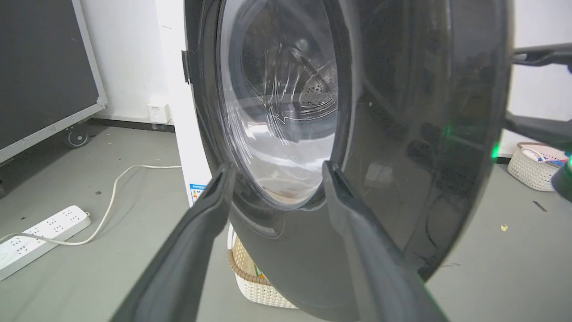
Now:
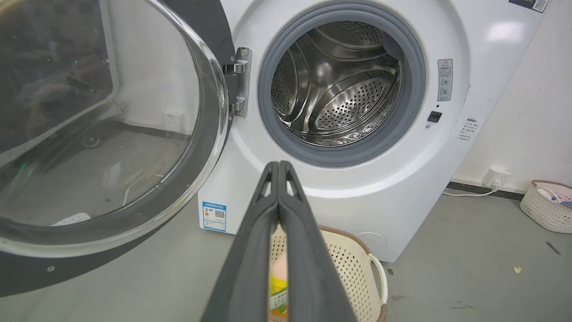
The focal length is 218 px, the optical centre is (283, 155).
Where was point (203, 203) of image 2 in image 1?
[191, 185]
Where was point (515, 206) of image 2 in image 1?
[502, 170]
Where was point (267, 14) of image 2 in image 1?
out of view
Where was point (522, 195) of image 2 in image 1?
[509, 158]
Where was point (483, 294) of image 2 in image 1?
[469, 252]
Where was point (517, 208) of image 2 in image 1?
[505, 172]
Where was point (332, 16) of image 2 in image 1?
out of view
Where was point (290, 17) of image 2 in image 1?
out of view
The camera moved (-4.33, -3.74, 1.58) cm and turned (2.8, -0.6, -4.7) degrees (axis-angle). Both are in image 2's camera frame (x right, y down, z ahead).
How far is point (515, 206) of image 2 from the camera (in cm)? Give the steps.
In image 1: (502, 170)
Lens distortion: too large to triangulate
Depth by eye ≈ 105.4 cm
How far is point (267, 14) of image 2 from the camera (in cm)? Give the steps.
In image 1: out of view, so can't triangulate
Depth by eye ≈ 39.4 cm
